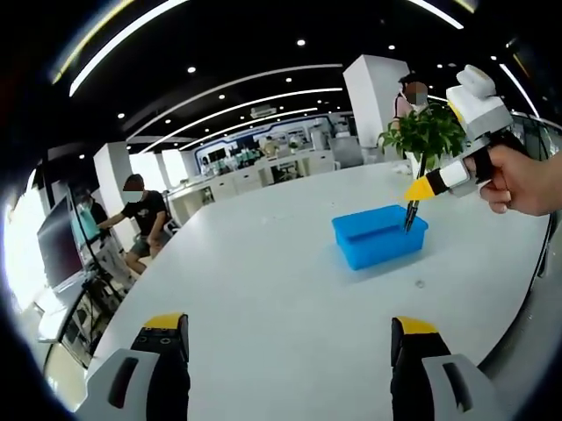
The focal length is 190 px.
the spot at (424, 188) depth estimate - 0.17 m.
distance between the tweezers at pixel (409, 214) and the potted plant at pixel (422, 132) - 0.53 m.
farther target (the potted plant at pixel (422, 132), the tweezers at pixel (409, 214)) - The potted plant.
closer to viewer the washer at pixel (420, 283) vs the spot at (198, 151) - The washer at pixel (420, 283).
